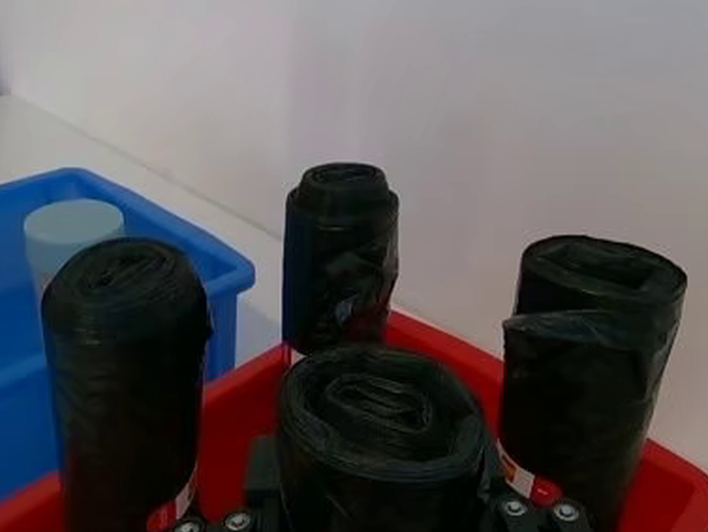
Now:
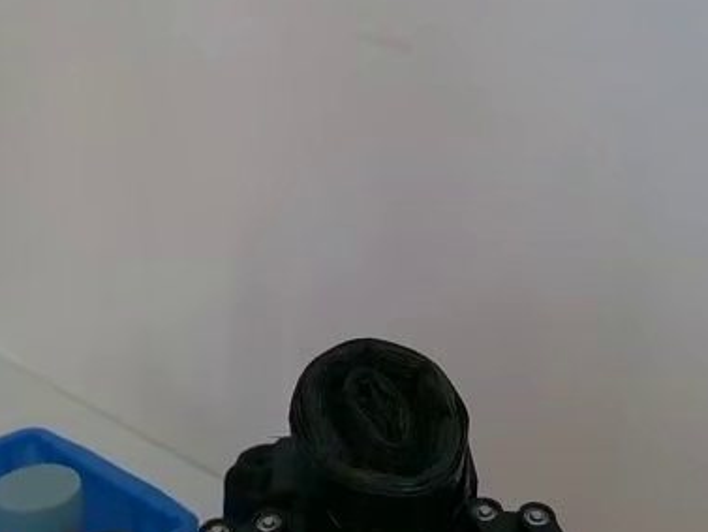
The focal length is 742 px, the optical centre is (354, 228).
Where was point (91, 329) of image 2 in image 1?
[138, 78]
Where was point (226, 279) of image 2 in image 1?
[289, 9]
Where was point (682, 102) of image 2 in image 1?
out of view
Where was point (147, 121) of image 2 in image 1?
out of view
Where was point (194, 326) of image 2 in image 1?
[251, 68]
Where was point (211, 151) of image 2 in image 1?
out of view
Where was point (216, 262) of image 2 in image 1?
out of view
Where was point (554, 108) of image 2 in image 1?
out of view
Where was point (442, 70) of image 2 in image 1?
out of view
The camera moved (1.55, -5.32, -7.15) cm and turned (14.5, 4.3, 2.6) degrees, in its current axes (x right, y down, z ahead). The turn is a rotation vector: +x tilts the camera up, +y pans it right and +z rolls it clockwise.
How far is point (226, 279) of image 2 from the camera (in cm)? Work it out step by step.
In image 1: (289, 9)
Lens distortion: small
Corrected for the turn = (289, 9) rotated by (-14.5, -4.3, -2.6) degrees = (230, 206)
Shift in y = 206 - 279 = -73 px
Pixels from centre = 206 - 228 = -22 px
Depth = (focal length × move down - pixels from centre × move ahead) / shift = (742 × (-5.32) - (-22) × (-7.15)) / (-73) = (-3947.44 - 157.3) / (-73) = -4104.74 / (-73) = 56.2 cm
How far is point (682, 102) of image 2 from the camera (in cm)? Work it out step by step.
In image 1: out of view, so can't triangulate
Depth by eye ≈ 34.9 cm
